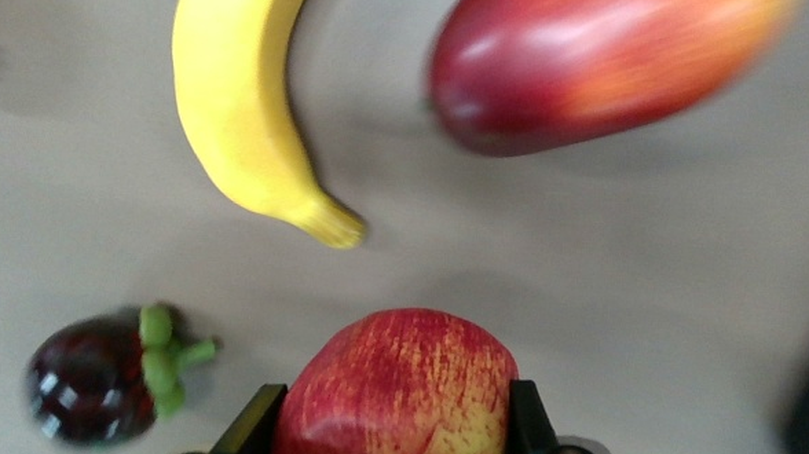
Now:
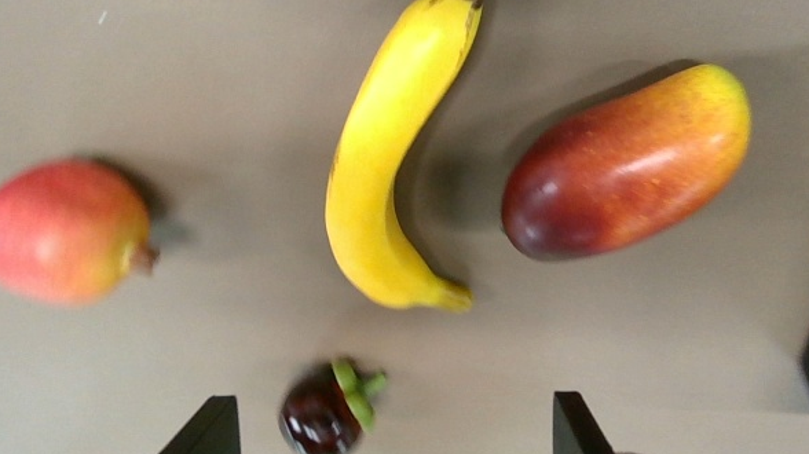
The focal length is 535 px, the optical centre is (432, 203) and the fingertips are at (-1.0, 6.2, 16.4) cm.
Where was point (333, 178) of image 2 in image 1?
out of view
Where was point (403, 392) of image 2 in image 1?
[238, 381]
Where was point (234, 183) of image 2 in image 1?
out of view
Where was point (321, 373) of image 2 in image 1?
[121, 316]
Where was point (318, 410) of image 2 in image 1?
[93, 366]
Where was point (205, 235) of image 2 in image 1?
[15, 70]
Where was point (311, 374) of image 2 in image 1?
[106, 317]
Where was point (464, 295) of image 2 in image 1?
[352, 227]
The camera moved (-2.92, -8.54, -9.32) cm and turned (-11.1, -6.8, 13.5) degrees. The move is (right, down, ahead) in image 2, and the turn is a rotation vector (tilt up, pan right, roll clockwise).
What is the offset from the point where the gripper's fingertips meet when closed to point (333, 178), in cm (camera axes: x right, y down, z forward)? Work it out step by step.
Same point in image 1: out of view, so can't triangulate
Depth by eye ≈ 26.2 cm
Right of the camera = (x − centre x) × depth ÷ focal length = (333 − 432) × 26.2 ÷ 535 = -4.8 cm
Down from the camera = (y − centre y) × depth ÷ focal length = (178 − 203) × 26.2 ÷ 535 = -1.2 cm
From the fingertips = (right, down, depth) − fingertips = (-4.8, -1.2, 26.2) − (-1.0, 6.2, 16.4) = (-3.8, -7.4, 9.8) cm
Between the fingers? no
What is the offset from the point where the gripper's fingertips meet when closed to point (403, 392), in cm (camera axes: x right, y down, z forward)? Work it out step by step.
Same point in image 1: (238, 381)
Lens distortion: small
Corrected for the turn = (238, 381) rotated by (11.1, 6.8, -13.5) degrees = (345, 298)
Disparity in y = 298 − 392 = -94 px
Pixels from centre = 298 − 203 = 95 px
Depth = (focal length × move down − pixels from centre × move ahead) ÷ disparity = (535 × (-8.54) − 95 × (-9.32)) ÷ (-94) = (-4568.9 − (-885.4)) ÷ (-94) = -3683.5 ÷ (-94) = 39.2 cm
Right of the camera = (x − centre x) × depth ÷ focal length = (403 − 432) × 39.2 ÷ 535 = -2.1 cm
Down from the camera = (y − centre y) × depth ÷ focal length = (392 − 203) × 39.2 ÷ 535 = 13.8 cm
From the fingertips = (right, down, depth) − fingertips = (-2.1, 13.8, 39.2) − (-1.0, 6.2, 16.4) = (-1.1, 7.6, 22.8) cm
Between the fingers? no
